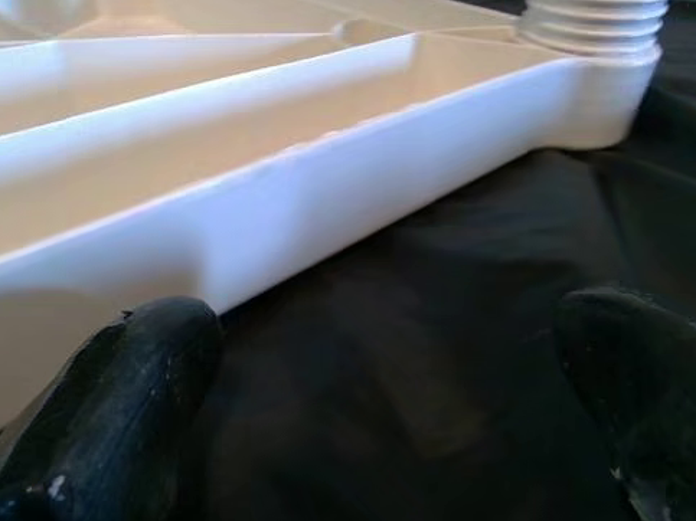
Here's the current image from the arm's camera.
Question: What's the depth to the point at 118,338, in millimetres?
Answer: 75 mm

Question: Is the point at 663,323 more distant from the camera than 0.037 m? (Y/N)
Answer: Y

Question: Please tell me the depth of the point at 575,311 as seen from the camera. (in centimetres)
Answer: 9.3 cm

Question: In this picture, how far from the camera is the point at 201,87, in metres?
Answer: 0.151 m

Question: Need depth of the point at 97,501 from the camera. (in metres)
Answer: 0.060 m

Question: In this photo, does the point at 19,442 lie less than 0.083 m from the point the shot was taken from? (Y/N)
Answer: Y

